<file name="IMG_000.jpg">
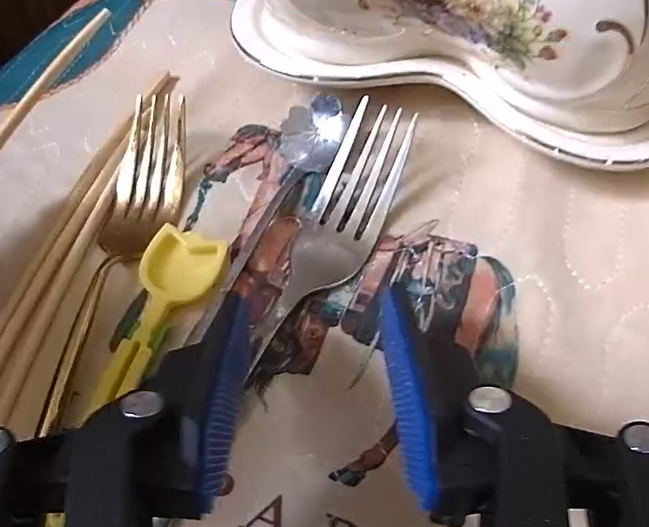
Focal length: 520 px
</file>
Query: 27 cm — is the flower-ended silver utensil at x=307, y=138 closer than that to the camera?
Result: Yes
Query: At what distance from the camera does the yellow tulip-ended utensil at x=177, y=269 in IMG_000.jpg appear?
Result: 15.3 cm
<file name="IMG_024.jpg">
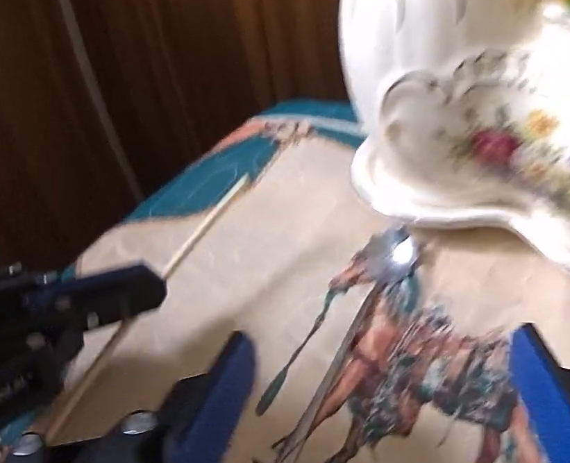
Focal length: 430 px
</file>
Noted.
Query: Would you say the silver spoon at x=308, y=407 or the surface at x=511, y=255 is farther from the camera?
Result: The surface at x=511, y=255
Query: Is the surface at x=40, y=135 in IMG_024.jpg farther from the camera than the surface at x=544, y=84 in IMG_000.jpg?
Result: Yes
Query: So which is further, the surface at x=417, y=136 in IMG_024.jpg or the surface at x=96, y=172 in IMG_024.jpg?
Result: The surface at x=96, y=172 in IMG_024.jpg
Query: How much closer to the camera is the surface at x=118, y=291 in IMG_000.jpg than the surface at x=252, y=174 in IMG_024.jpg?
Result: 12.2 cm
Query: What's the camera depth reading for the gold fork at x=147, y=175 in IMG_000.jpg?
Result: 17.7 cm
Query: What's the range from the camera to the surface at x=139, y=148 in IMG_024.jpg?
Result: 63.0 cm
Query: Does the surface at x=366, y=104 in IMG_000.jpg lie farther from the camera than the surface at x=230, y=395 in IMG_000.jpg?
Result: Yes
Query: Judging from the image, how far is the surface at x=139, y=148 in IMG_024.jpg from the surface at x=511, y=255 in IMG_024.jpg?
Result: 57.8 cm
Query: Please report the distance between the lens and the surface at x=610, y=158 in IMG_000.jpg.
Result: 13.6 cm
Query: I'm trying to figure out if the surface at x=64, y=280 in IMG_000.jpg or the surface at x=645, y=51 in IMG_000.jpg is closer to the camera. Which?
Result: The surface at x=645, y=51 in IMG_000.jpg
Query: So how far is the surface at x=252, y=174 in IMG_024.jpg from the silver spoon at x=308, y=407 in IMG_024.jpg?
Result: 16.2 cm
